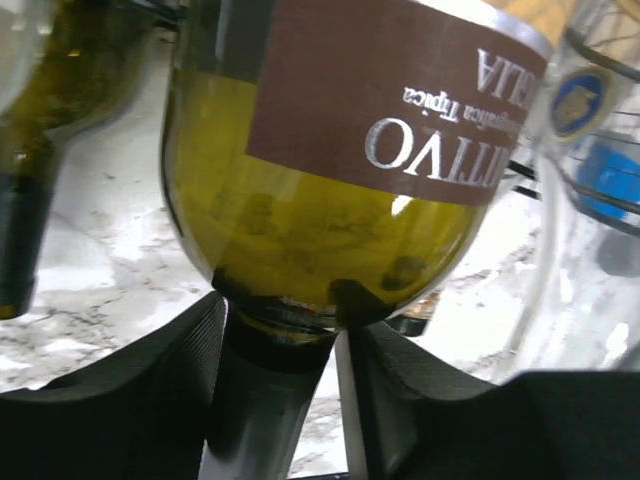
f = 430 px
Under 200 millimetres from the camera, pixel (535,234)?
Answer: No
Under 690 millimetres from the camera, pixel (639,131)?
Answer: Yes
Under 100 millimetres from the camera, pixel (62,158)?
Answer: No
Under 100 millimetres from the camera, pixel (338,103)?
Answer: Yes
